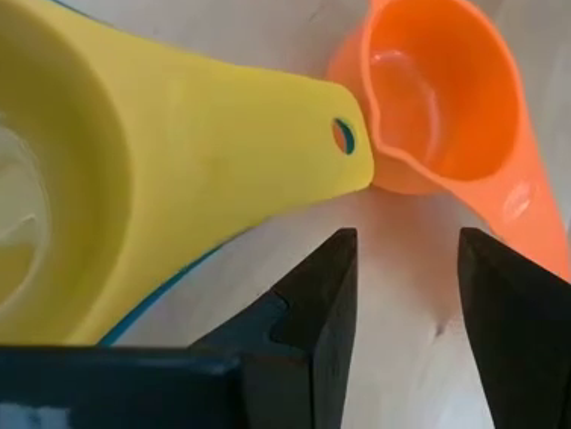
Q: What distance lies between the orange cup seen at 443,111 and the tips of the gripper? [centimetres] Number only.
A: 10.4
